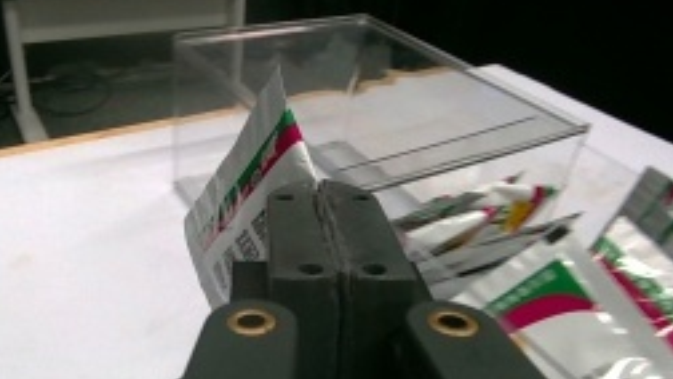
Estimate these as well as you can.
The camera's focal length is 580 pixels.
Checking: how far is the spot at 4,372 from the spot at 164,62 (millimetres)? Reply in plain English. approx 2040 millimetres
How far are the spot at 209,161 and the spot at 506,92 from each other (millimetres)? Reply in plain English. ~178 millimetres
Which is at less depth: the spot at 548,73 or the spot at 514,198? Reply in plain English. The spot at 514,198.
